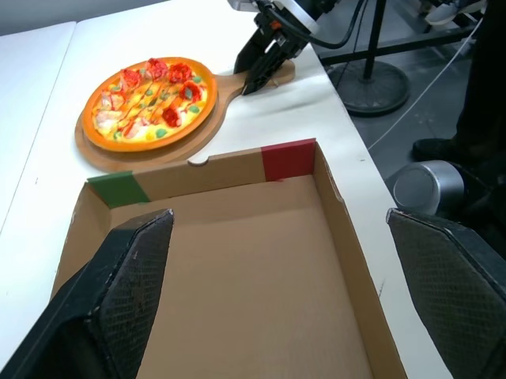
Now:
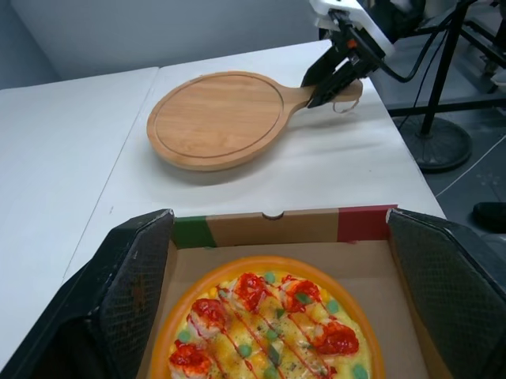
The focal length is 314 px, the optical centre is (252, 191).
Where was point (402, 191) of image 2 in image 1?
[326, 127]
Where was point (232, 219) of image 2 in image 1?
[159, 170]
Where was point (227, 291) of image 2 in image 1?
hidden
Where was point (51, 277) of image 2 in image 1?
out of view
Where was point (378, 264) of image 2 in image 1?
[304, 197]
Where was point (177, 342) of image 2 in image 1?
hidden
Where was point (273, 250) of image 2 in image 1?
[206, 197]
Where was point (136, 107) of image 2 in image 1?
[54, 68]
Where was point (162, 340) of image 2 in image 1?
hidden
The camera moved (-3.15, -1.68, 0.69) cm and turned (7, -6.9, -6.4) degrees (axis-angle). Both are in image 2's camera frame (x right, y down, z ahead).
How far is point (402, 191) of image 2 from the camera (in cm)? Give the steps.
Match in image 1: (326, 127)
Lens distortion: small
Corrected for the turn = (326, 127) rotated by (-7, 6.9, 6.4) degrees = (370, 175)
Shift in x = 370 - 402 = -32 px
Pixels from centre = 370 - 252 = 118 px
Depth = (focal length · move right - pixels from centre · move ahead) / shift = (314 · (-3.15) - 118 · 0.69) / (-32) = (-989.1 - 81.42) / (-32) = -1070.52 / (-32) = 33.5 cm
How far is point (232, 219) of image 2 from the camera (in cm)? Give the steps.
Match in image 1: (159, 170)
Lens distortion: small
Corrected for the turn = (159, 170) rotated by (-7, 6.9, 6.4) degrees = (200, 201)
Shift in x = 200 - 232 = -32 px
Pixels from centre = 200 - 252 = -52 px
Depth = (focal length · move right - pixels from centre · move ahead) / shift = (314 · (-3.15) - (-52) · 0.69) / (-32) = (-989.1 - (-35.88)) / (-32) = -953.22 / (-32) = 29.8 cm
